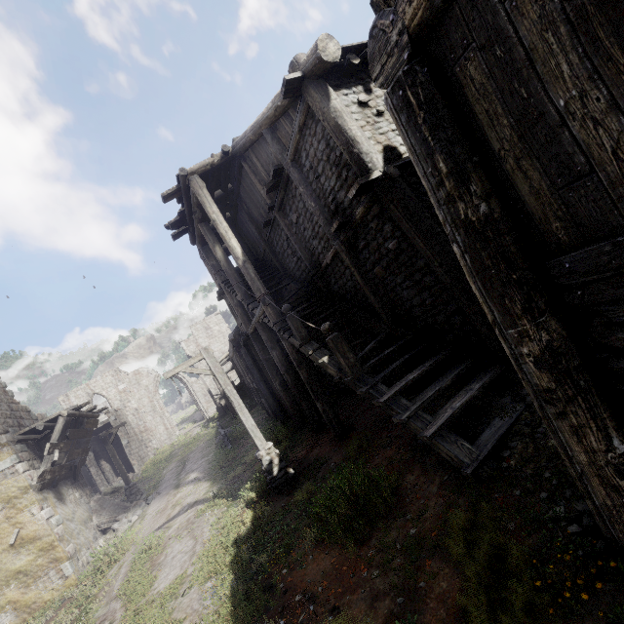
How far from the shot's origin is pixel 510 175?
2.46 metres

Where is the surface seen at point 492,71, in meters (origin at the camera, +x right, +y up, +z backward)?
(1.31, 1.74, -2.26)

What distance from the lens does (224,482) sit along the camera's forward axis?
12.8 m

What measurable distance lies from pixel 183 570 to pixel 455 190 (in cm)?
990

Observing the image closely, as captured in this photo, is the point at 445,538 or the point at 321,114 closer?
the point at 445,538

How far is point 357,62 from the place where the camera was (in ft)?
23.1

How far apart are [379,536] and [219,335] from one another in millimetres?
37406

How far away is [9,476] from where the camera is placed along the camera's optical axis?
39.8ft

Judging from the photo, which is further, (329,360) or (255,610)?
(329,360)

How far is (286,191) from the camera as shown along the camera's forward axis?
1027 centimetres

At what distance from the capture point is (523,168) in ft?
7.75

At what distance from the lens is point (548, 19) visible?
1.89m

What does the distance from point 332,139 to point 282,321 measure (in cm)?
548

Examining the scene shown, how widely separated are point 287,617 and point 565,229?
6.01m

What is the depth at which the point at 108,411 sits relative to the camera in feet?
97.6

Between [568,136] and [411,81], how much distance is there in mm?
1258

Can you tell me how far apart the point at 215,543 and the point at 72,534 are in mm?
9891

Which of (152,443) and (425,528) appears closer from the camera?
(425,528)

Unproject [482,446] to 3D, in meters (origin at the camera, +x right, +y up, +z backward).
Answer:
(2.70, -2.13, -4.96)

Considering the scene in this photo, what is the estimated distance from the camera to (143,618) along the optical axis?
259 inches

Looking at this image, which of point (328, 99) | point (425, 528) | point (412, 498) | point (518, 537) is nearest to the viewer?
point (518, 537)

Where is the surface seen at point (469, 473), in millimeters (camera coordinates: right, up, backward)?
(2311, -2368, -4578)

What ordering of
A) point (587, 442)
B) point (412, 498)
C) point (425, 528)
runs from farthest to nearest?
point (412, 498), point (425, 528), point (587, 442)
